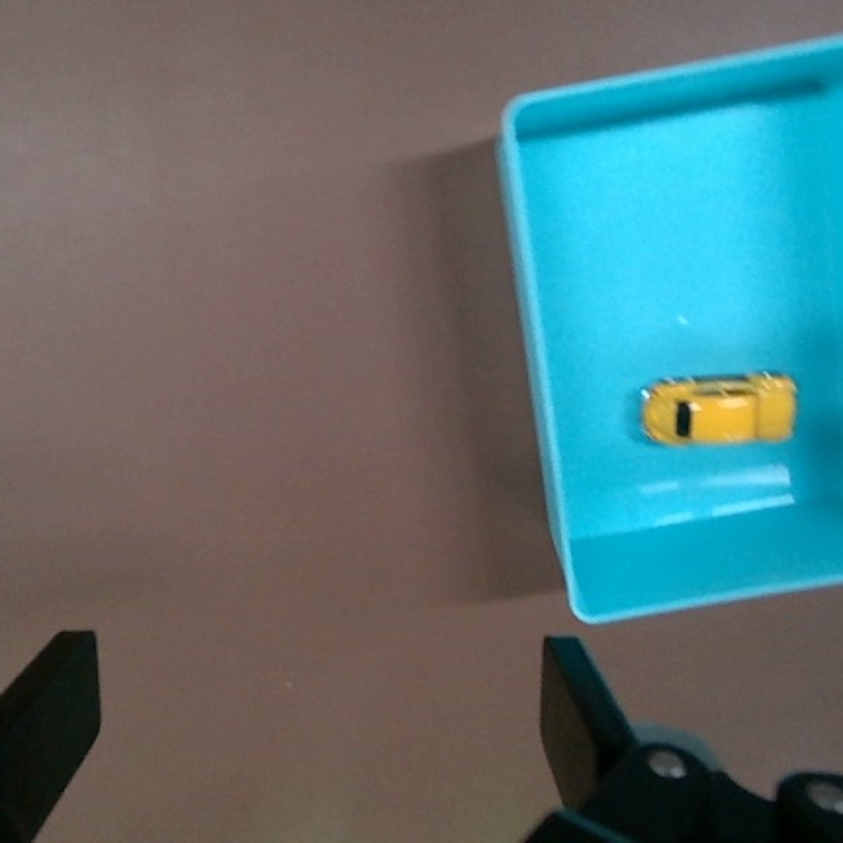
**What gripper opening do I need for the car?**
The car has a width of 1.9 inches.

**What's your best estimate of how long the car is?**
Along its longest axis, the car measures 4.1 inches.

